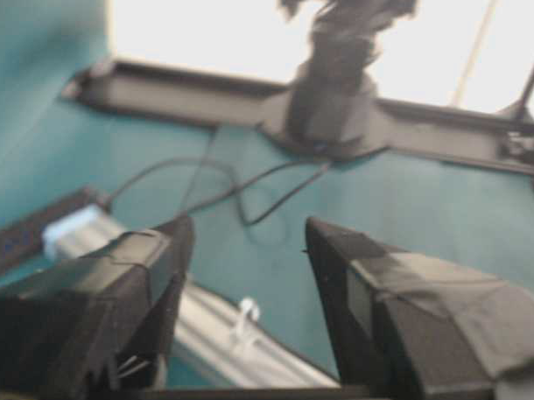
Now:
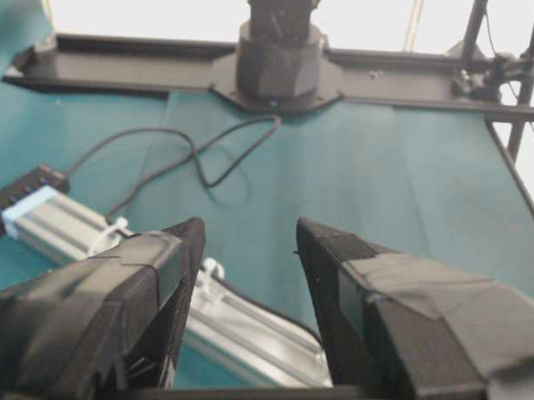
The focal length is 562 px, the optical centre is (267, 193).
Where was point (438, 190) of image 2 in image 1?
[480, 251]
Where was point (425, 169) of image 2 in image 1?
[468, 228]
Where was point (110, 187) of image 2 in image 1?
[151, 215]
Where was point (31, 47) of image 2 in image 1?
[88, 70]
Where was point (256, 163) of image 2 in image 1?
[298, 205]
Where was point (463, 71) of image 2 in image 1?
[511, 133]
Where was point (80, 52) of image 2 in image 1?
[134, 80]
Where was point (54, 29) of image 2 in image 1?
[113, 53]
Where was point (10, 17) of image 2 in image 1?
[72, 41]
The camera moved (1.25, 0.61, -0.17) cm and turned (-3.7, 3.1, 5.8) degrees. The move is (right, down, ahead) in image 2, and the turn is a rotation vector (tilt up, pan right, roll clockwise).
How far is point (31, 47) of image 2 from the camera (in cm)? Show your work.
Match in image 1: (88, 70)
Lens distortion: small
Without the rotation = (88, 70) rotated by (3.7, -3.1, -5.8) degrees = (37, 50)
Disparity in x = 37 − 31 = 6 px, too small to triangulate
Depth ≈ 87.6 cm
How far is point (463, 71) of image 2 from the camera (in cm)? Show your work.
Match in image 1: (511, 133)
Lens distortion: small
Without the rotation = (511, 133) rotated by (3.7, -3.1, -5.8) degrees = (469, 75)
Disparity in x = 469 − 463 = 6 px, too small to triangulate
Depth ≈ 91.7 cm
